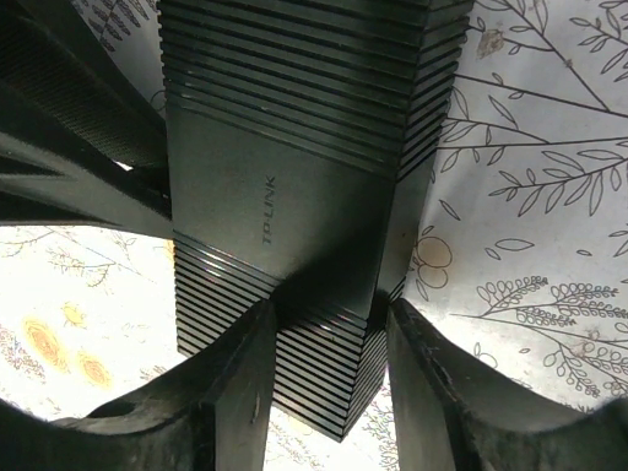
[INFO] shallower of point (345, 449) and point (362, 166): Point (362, 166).
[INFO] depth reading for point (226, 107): 13 centimetres.
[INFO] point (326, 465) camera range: 22 centimetres.
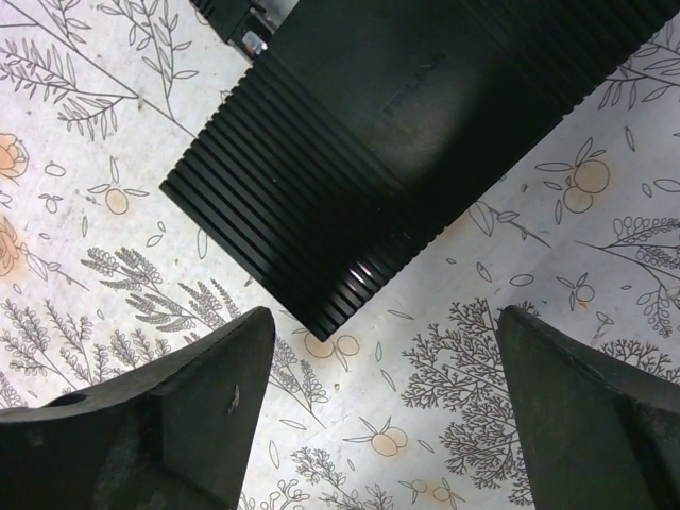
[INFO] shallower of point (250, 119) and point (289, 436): Point (250, 119).
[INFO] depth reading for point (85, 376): 21 centimetres.
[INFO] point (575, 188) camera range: 13 centimetres.
